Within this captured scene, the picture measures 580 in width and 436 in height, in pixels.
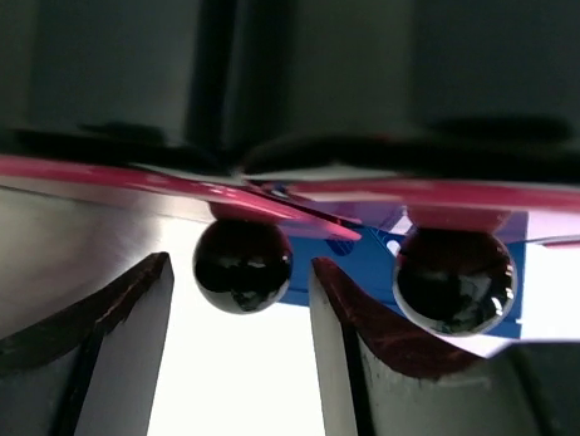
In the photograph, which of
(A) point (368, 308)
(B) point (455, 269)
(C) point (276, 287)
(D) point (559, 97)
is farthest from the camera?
(C) point (276, 287)

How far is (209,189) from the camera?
75 mm

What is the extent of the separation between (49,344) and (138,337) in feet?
0.110

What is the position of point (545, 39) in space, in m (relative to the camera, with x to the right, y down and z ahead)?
(0.024, -0.017, 0.048)

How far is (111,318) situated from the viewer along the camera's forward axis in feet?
0.302

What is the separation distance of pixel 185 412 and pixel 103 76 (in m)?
0.171

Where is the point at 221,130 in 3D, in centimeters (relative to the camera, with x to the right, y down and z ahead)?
(-0.8, -1.1, 6.0)

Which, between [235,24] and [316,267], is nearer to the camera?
[235,24]

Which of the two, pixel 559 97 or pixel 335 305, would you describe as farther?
pixel 335 305

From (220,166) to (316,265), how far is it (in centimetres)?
7.8

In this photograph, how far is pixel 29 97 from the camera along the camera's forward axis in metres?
0.060

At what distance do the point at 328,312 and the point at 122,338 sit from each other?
44 mm

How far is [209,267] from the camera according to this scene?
140 mm

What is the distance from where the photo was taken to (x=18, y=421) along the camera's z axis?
56 millimetres

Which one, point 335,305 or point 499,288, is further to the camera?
point 499,288

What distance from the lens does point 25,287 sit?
11.3 cm

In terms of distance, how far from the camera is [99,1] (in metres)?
0.058

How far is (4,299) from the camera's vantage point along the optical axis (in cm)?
10.7

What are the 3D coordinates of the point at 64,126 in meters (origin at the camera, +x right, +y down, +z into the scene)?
(-0.028, -0.011, 0.059)

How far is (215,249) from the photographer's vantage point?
140mm

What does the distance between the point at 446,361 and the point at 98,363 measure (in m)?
0.056

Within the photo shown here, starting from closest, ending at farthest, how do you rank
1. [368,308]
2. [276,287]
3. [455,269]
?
1. [368,308]
2. [455,269]
3. [276,287]
